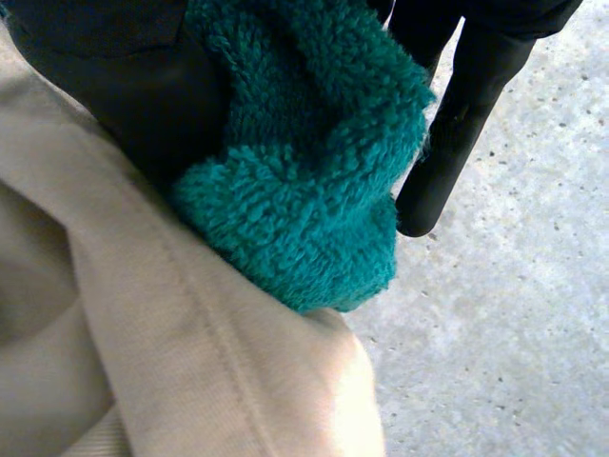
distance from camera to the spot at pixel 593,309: 20.5 inches
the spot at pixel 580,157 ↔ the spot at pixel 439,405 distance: 15.8 inches
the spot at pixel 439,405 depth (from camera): 20.8 inches
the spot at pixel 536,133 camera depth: 20.5 inches
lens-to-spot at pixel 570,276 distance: 20.5 inches
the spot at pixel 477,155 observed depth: 20.6 inches
